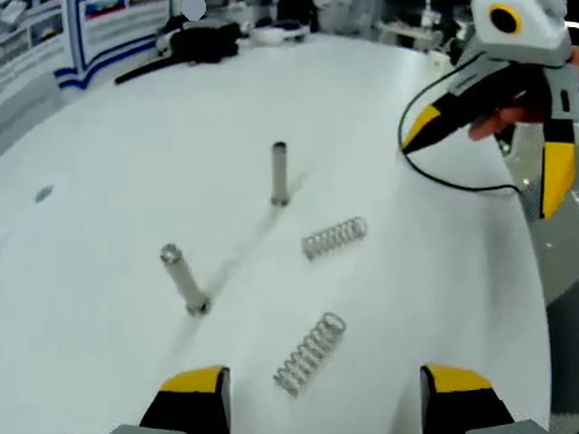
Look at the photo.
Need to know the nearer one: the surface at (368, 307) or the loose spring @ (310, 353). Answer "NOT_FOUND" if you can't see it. loose spring @ (310, 353)
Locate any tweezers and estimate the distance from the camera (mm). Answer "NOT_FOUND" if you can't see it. NOT_FOUND
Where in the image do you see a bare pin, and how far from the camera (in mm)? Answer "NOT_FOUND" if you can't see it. (180, 281), 140 mm
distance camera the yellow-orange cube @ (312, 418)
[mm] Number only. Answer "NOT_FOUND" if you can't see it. NOT_FOUND
